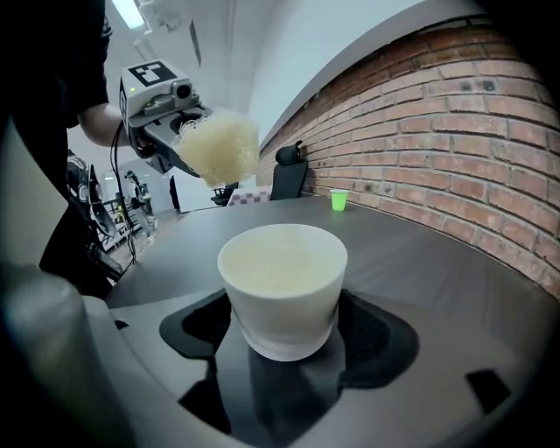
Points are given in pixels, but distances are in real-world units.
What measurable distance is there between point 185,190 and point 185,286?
14.299 feet

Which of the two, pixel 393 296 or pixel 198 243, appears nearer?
pixel 393 296

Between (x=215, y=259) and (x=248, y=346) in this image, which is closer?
(x=248, y=346)

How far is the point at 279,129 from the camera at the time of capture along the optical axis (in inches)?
53.63

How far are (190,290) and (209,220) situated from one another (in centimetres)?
37.8

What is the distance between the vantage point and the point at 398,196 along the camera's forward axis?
0.39 meters

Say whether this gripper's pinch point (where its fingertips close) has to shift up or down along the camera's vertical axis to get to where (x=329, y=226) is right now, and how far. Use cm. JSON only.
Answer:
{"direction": "up", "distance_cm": 5.5}

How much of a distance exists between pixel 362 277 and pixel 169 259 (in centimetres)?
39.8

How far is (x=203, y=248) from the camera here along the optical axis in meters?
0.30

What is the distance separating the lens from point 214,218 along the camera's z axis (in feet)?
1.74

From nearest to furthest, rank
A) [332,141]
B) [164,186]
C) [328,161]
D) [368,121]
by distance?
[368,121], [332,141], [328,161], [164,186]

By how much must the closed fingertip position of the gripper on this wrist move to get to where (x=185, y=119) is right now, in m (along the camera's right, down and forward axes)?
(-0.120, -0.195, 0.017)

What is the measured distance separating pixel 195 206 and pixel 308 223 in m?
4.28

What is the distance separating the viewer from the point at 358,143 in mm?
515

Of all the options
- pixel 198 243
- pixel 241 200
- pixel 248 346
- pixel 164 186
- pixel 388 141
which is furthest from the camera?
pixel 164 186

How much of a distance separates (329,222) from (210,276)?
0.35 m

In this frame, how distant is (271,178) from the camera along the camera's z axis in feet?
7.23

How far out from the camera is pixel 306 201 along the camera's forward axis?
0.71 meters

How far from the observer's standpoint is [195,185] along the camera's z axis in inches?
135.26

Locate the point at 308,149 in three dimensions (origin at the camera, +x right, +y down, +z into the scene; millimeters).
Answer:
(216, -614, 948)

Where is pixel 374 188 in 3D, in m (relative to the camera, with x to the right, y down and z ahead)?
(0.403, -0.167, 0.495)

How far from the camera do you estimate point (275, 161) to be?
6.082 ft

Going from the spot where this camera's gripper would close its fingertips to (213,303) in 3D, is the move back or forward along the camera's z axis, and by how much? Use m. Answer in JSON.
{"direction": "back", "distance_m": 0.044}

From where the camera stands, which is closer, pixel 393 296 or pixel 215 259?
pixel 393 296

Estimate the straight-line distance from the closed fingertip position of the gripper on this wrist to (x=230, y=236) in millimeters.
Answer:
281

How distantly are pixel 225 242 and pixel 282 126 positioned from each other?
57.81 inches

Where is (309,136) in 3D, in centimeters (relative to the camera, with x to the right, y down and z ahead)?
(21.7, -69.2, 89.4)
